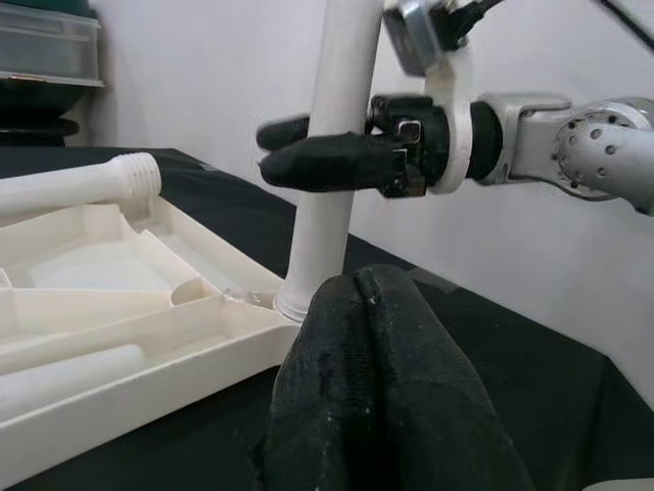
Operator: Point (x=114, y=70) and point (x=7, y=325): which of them is farther from the lens?
Robot: point (x=114, y=70)
Operator: Are the camera and point (x=8, y=467) less than 40 cm apart? Reply YES or NO.
Robot: YES
Operator: Estimate the distance between the camera and point (x=218, y=305). Give it in cm.
Robot: 30.2 cm
Operator: What depth does the camera see point (x=306, y=250) at in cm?
Robot: 26.7 cm
Operator: what depth is point (x=445, y=370) at
Give it in cm.
Robot: 6.2 cm
Operator: Please report the distance between the lens and point (x=123, y=102). Give it in cm.
Robot: 99.8 cm
